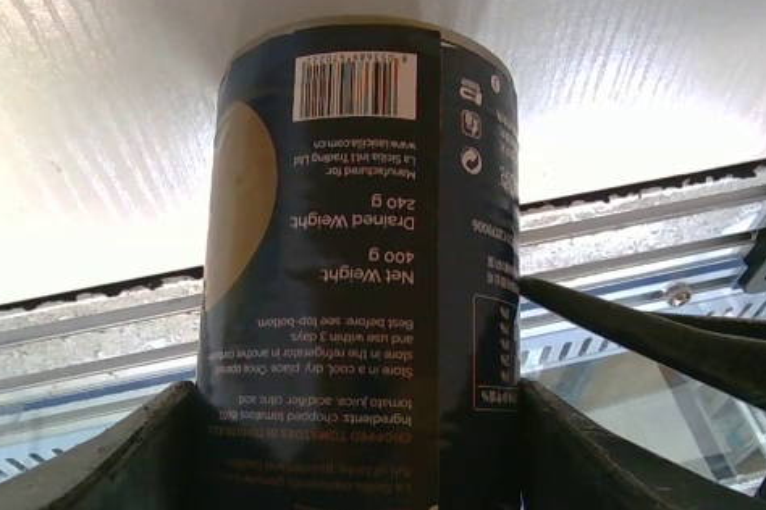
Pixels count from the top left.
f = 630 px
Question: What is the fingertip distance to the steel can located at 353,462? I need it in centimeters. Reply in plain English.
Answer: The steel can located at 353,462 sits 4.2 cm from the gripper's fingertips.

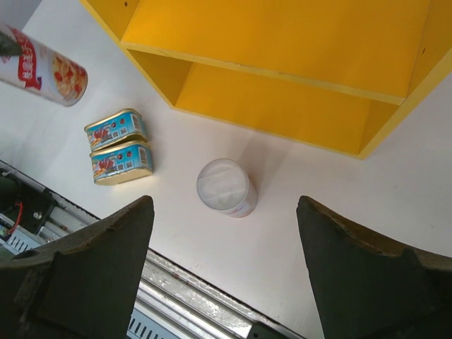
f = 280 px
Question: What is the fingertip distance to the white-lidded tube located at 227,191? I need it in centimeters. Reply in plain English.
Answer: The white-lidded tube located at 227,191 sits 18.5 cm from the gripper's fingertips.

